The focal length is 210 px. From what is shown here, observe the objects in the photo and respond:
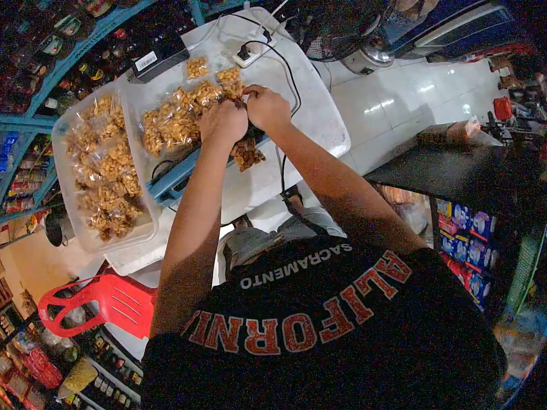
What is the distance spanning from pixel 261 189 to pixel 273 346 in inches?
14.32

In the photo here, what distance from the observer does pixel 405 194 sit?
0.914 meters

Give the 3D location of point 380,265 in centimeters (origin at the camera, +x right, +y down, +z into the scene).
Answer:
(9.0, 4.9, 15.4)

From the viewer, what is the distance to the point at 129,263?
1.478ft

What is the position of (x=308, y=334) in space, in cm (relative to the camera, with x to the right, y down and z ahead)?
(2.9, 9.9, 13.9)

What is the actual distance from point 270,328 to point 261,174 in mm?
351

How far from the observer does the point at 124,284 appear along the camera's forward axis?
0.837 metres

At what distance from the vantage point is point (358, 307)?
0.135m

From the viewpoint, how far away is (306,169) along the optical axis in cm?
28.6

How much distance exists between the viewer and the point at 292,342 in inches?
5.37

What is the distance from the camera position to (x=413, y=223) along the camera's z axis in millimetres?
933

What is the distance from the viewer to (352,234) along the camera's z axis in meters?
0.261

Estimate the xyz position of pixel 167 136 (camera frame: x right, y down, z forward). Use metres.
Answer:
(-0.218, -0.147, 0.384)

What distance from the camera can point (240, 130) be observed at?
0.303m
